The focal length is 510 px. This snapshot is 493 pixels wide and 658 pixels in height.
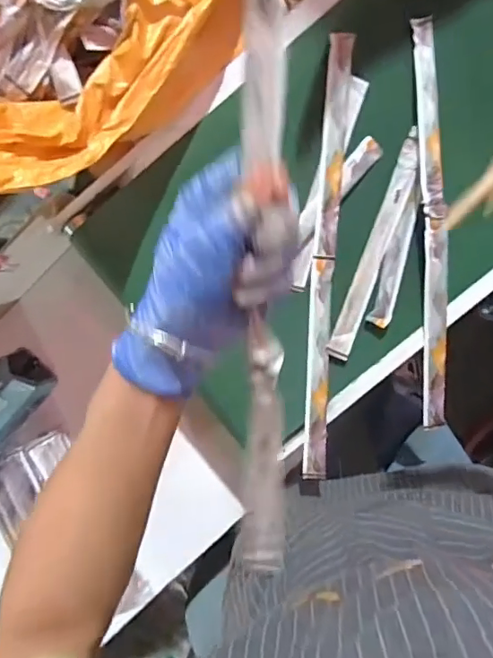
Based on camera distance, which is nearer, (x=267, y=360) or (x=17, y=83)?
(x=267, y=360)

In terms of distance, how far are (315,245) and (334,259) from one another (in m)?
0.029

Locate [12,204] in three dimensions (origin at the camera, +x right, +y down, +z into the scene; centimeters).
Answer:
(-58.0, -31.4, 132.8)

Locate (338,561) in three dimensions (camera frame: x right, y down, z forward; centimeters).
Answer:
(7.7, 18.9, 42.3)

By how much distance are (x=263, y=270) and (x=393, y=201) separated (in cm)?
40.8

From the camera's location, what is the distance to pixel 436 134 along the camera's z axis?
0.590 metres

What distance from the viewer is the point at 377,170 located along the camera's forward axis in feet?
2.040

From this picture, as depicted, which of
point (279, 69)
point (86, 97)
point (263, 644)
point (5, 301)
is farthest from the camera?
point (5, 301)

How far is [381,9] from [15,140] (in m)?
0.446

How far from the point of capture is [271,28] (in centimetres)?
22.6

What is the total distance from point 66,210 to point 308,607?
57.5 cm

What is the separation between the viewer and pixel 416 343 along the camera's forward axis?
0.635m

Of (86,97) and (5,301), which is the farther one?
(5,301)

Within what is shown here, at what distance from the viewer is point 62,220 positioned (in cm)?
69.7

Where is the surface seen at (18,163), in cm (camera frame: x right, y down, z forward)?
(-22.5, -16.6, 52.5)

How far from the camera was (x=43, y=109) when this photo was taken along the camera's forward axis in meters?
0.585

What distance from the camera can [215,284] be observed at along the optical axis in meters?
0.264

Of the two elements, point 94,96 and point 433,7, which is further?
point 433,7

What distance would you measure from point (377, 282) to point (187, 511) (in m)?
0.522

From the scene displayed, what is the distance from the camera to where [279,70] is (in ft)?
0.764

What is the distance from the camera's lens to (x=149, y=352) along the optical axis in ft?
0.934

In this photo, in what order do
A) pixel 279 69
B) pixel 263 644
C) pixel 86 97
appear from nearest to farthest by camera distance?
pixel 279 69
pixel 263 644
pixel 86 97

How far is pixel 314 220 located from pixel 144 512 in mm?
413
